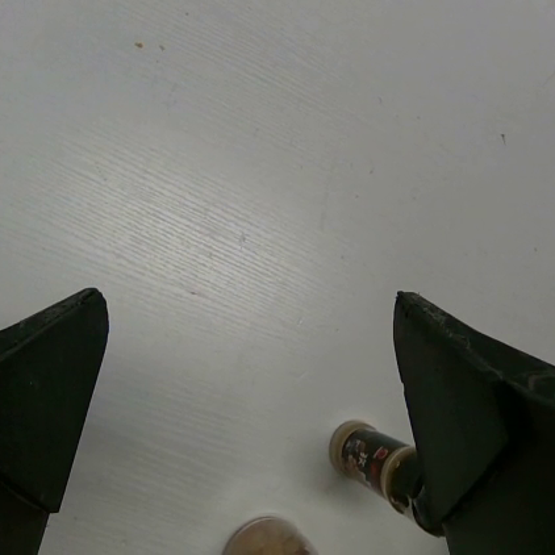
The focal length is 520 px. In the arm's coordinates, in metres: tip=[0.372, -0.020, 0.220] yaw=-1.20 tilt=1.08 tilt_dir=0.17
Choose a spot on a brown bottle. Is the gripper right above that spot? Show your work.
Brown bottle: pixel (371, 458)
Spot straight below the gripper: (146, 315)
Offset right in the image ≈ 0.137 m
Offset up in the image ≈ -0.089 m
Image right, in the arm's axes = (cos(yaw), sin(yaw)) = (cos(-1.20), sin(-1.20)) = (0.362, -0.932)
Image up, in the arm's axes = (-sin(yaw), cos(yaw)) = (0.932, 0.362)
Move = offset right × image right + offset up × image up = 0.137 × (0.362, -0.932) + (-0.089) × (0.932, 0.362) = (-0.033, -0.160) m
Target = tip + move = (0.372, -0.020) + (-0.033, -0.160) = (0.339, -0.180) m
Distance to move = √((-0.033)² + (-0.160)²) = 0.163 m
Lined up (within 0.02 m)? 0.163 ≥ 0.02, so no
